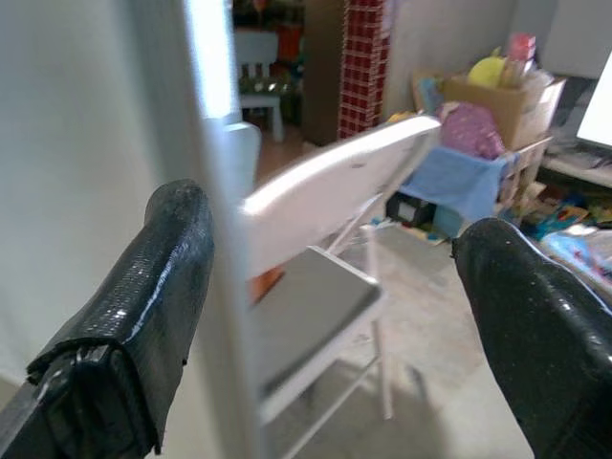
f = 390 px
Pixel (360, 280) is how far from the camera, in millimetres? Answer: It's about 748 millimetres away.
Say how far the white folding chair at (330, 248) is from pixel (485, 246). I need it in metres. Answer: Approximately 0.718 metres.
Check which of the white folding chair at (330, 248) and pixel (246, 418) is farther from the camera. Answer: the white folding chair at (330, 248)
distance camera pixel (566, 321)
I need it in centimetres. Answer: Maybe 6.3 centimetres.
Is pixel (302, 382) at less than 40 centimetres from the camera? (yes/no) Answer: No
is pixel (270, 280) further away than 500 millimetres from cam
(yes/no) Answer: Yes
